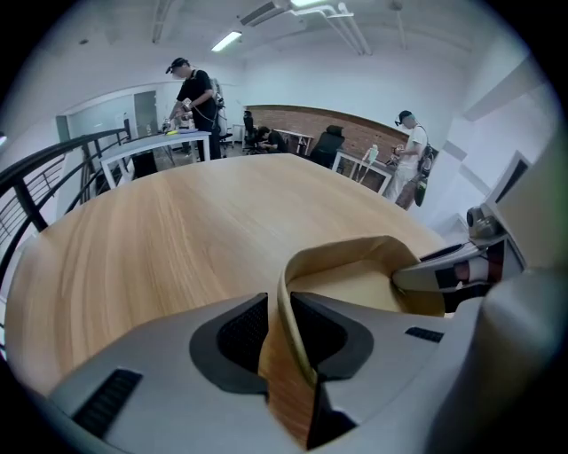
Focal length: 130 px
Q1. Tell me how far into the scene the spot at x=229, y=221 sits, measured from the camera. Answer in m. Digits only.
A1. 0.210

Q2. Compare the depth of the spot at x=185, y=225 and the spot at x=334, y=259; which is closer to the camera?
A2. spot at x=334, y=259

Q3. Which has the larger depth value, the spot at x=329, y=254 or the spot at x=206, y=227?
A3. spot at x=206, y=227

Q4. If I'm looking through this camera, how far away is the spot at x=292, y=202? Answer in m. Digits only.
A4. 0.282

Q5. From where this photo was taken, how far away is the spot at x=296, y=234? Answer in m. Digits only.
A5. 0.213

